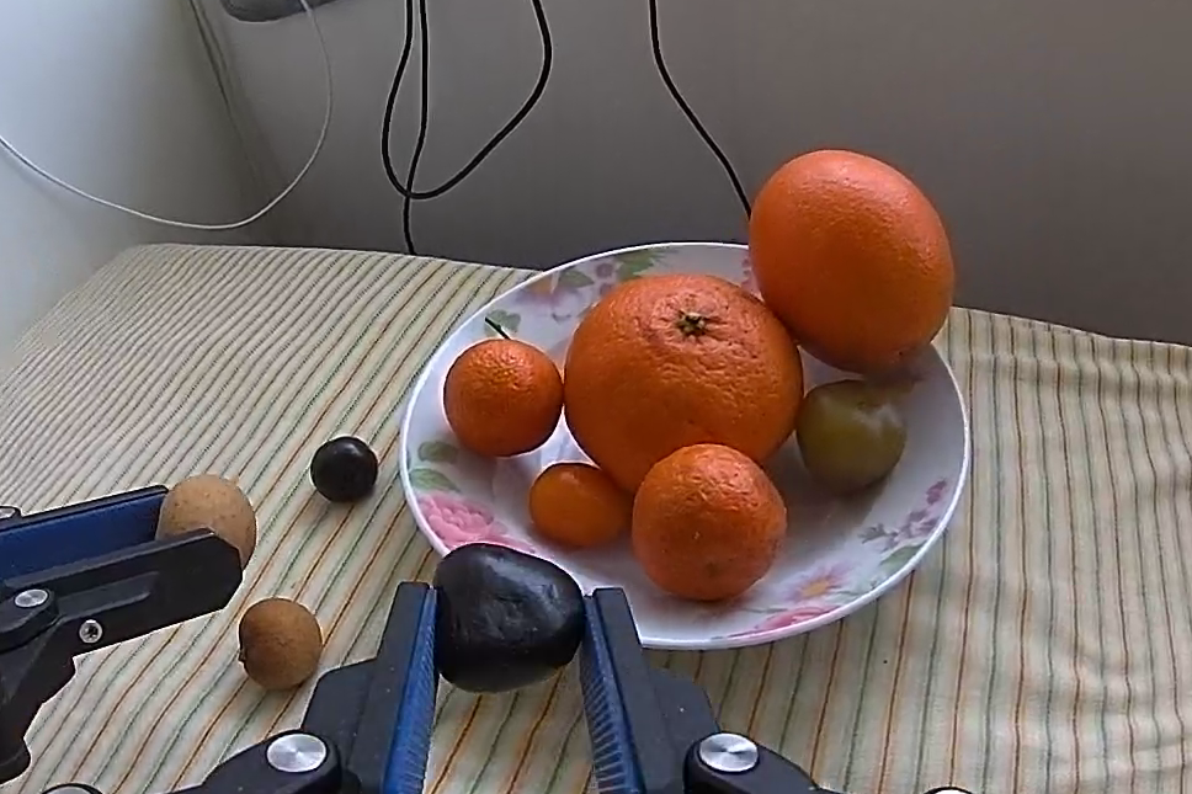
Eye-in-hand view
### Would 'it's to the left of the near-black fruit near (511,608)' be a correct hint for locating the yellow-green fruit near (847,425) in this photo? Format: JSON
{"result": "no"}

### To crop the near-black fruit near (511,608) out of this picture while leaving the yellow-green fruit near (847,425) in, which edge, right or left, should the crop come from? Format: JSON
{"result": "left"}

